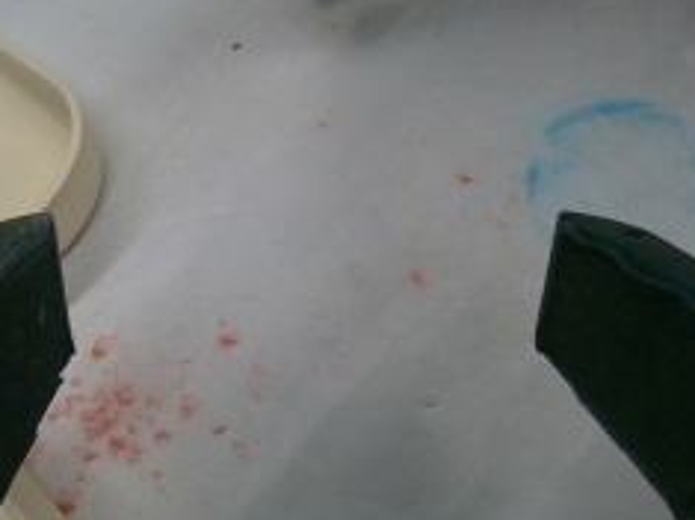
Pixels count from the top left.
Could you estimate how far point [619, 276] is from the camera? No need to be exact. 9 cm
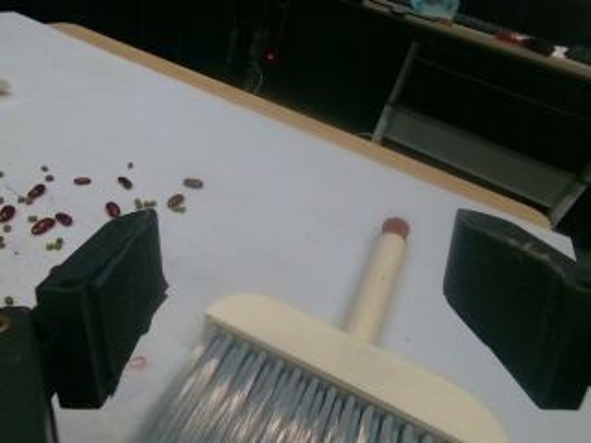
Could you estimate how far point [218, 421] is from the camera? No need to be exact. 19 cm
